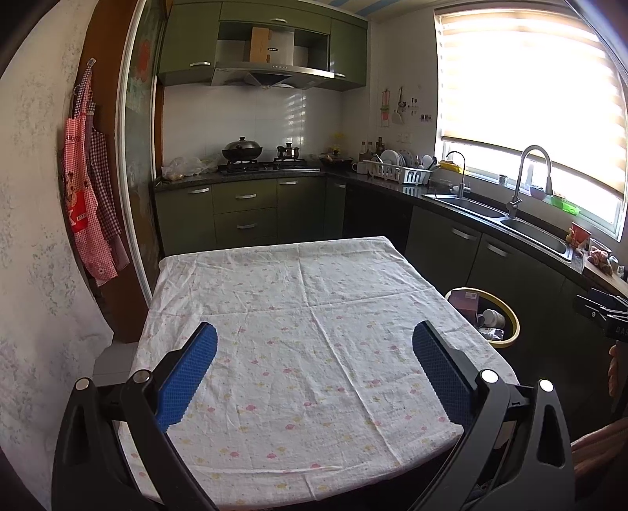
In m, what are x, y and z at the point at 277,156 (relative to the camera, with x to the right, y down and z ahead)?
(-0.299, -0.900, 1.966)

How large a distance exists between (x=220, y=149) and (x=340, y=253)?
5.564 feet

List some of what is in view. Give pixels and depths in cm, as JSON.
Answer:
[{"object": "stove", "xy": [261, 165], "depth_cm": 177.4}, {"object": "table", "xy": [298, 314], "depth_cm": 41.4}]

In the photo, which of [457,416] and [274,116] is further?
[274,116]

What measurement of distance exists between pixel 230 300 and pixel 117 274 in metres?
0.867

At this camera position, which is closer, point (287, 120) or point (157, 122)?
point (157, 122)

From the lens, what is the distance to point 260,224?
1704 millimetres

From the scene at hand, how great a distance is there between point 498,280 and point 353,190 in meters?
1.042

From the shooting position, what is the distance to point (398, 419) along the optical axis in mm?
233

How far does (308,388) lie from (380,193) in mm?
1213

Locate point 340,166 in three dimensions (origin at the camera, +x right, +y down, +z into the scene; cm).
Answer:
(24.0, -77.5, 191.7)

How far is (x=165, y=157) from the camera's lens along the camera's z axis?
159.9 centimetres

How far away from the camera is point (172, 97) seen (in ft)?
4.621

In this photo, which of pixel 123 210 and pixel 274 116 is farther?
pixel 274 116

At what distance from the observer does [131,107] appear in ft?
2.492

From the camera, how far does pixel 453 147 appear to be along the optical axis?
4.404 feet

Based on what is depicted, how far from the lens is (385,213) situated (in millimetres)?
1287

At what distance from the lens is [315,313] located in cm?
41.8
